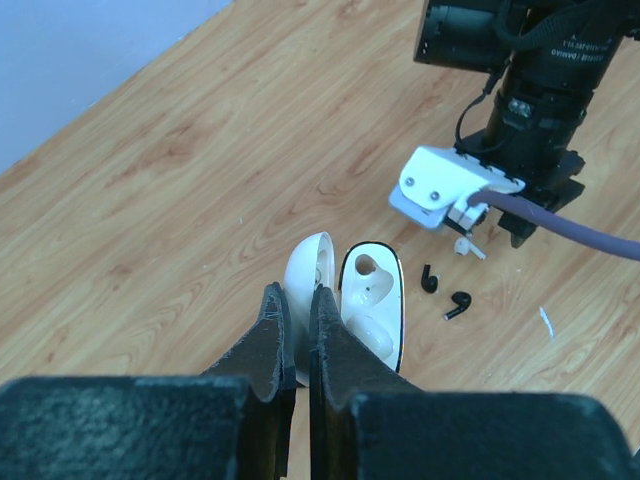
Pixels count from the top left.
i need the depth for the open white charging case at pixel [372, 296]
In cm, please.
15.4 centimetres.
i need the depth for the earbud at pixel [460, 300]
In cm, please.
41.4 centimetres.
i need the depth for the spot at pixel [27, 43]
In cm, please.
48.8 centimetres.
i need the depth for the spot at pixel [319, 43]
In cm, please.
58.5 centimetres.
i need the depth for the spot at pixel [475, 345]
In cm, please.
40.4 centimetres.
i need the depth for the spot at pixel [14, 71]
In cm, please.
49.6 centimetres.
